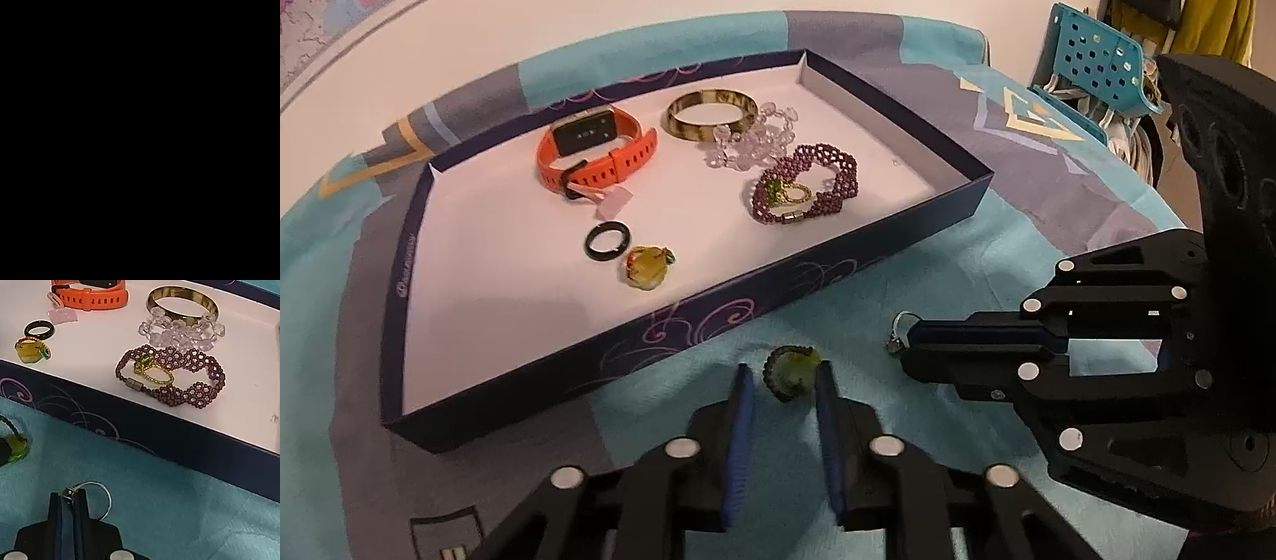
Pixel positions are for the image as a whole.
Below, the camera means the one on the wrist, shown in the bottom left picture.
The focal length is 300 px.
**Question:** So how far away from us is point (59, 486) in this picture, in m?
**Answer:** 0.131 meters

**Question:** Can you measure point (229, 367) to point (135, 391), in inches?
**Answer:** 2.9 inches

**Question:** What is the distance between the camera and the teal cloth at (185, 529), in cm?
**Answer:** 12.5 centimeters

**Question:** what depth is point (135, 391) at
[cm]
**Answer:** 17.6 centimeters

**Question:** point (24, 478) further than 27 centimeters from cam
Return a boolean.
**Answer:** false

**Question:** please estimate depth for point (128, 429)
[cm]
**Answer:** 14.1 centimeters

